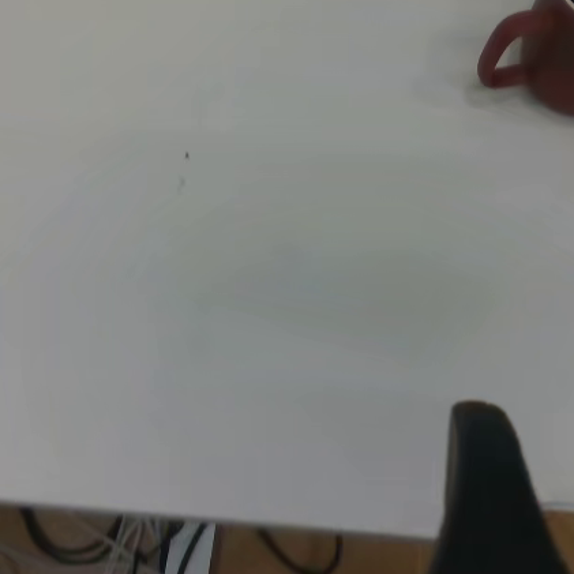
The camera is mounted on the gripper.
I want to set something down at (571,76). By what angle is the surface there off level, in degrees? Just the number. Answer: 90
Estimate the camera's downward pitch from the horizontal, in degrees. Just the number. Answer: 66
